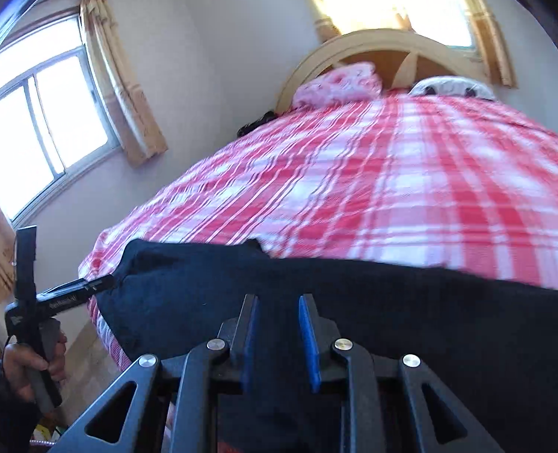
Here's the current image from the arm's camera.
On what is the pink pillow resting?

The pink pillow is resting on the bed, near the headboard.

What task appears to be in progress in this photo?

A dark piece of fabric, possibly a garment, appears to be being handled or folded on a bed with hand-held grippers.

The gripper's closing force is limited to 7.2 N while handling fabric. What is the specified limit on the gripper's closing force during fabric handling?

The gripper's closing force is limited to 7.2 N.

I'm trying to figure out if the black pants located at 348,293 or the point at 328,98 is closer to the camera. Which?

The black pants located at 348,293.

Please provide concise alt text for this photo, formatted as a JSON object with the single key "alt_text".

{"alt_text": "Dark fabric spread along the edge of a bed with a red and white plaid cover, with black gripper fingers in the foreground."}

